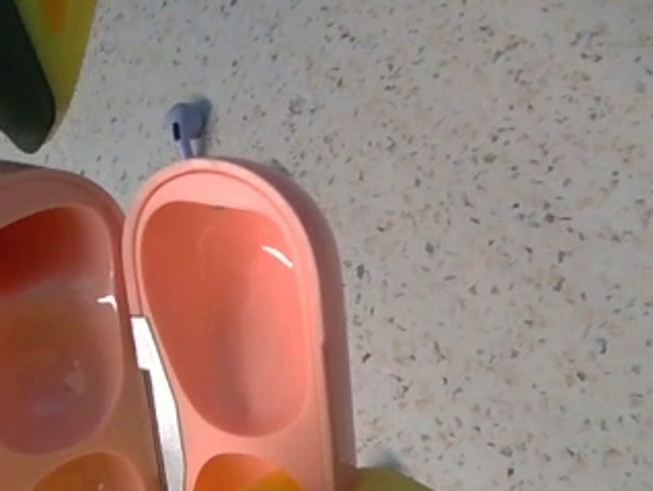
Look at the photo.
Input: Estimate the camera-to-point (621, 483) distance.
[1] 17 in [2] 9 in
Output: [2]
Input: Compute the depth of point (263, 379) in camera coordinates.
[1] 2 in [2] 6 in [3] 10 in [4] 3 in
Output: [4]
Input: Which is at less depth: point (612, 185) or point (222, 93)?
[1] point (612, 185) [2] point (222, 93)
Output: [1]
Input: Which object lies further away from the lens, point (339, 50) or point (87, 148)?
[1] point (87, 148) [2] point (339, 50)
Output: [1]
